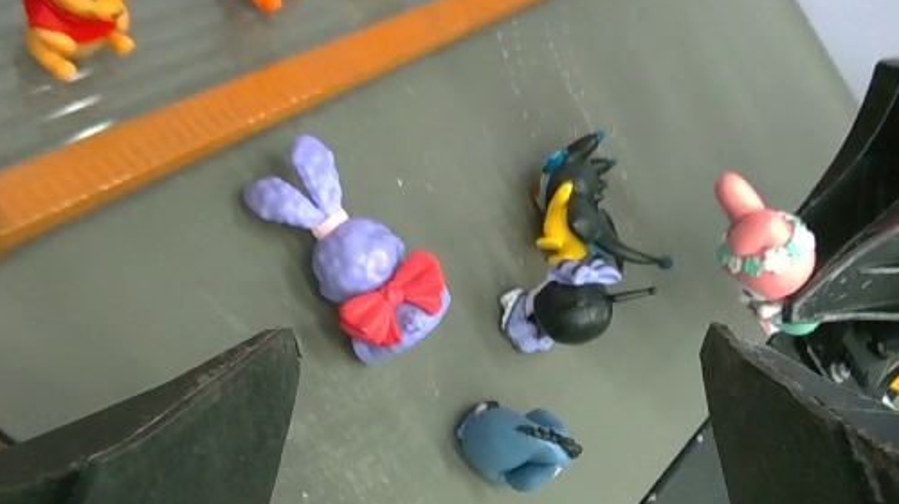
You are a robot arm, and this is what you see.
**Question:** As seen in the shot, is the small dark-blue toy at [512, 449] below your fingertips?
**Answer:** Yes.

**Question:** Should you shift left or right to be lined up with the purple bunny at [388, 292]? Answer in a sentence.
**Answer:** In the photo, the purple bunny at [388, 292] is found to the left of the gripper.

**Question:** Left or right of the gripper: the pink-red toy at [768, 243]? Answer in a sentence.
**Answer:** Relative to the end effector, the pink-red toy at [768, 243] falls on the right.

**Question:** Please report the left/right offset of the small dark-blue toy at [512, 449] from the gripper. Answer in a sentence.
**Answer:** With respect to the gripper tips, the lateral displacement of the small dark-blue toy at [512, 449] is 0.7 cm to the right.

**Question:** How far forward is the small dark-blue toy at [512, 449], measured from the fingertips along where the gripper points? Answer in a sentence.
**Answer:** Only counting the approach direction, the small dark-blue toy at [512, 449] is forward of the fingertip plane by 3.7 cm.

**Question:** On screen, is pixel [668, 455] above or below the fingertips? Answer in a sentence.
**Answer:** Pixel [668, 455] appears below the fingertips in the frame.

